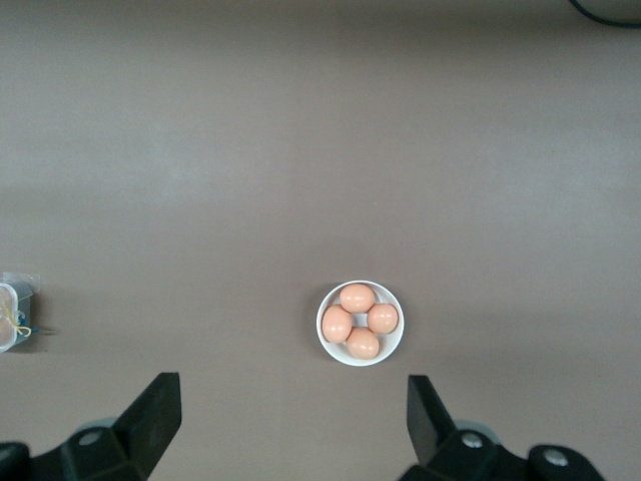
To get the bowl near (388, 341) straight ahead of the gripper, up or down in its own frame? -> down
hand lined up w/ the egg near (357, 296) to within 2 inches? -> No
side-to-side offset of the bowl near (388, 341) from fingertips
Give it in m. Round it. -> 0.10 right
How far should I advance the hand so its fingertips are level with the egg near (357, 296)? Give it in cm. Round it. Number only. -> 36
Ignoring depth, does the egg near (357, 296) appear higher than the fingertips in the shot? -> Yes
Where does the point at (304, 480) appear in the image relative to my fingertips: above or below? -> Below
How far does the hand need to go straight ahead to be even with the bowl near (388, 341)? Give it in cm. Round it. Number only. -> 36
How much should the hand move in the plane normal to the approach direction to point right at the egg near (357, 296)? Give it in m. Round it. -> 0.06 right, 0.05 down
